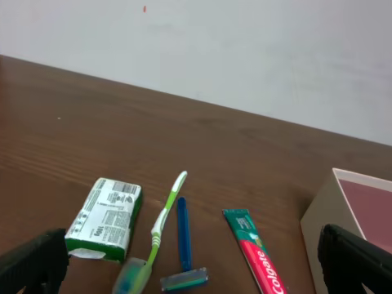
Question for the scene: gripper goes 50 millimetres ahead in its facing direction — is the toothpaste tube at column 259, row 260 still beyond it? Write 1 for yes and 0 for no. 1
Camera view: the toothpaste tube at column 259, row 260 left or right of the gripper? From what I can see, right.
